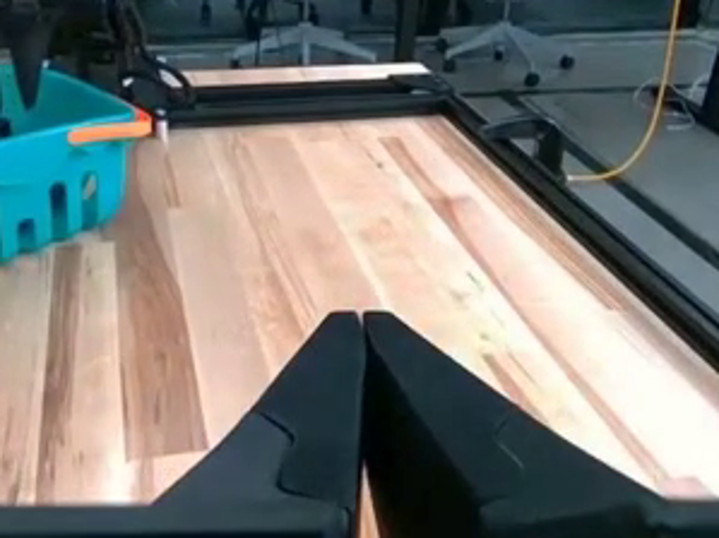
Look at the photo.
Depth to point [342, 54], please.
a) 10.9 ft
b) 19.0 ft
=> a
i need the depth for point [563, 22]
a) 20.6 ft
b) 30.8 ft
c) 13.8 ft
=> c
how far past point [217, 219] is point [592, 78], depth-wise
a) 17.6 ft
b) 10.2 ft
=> b
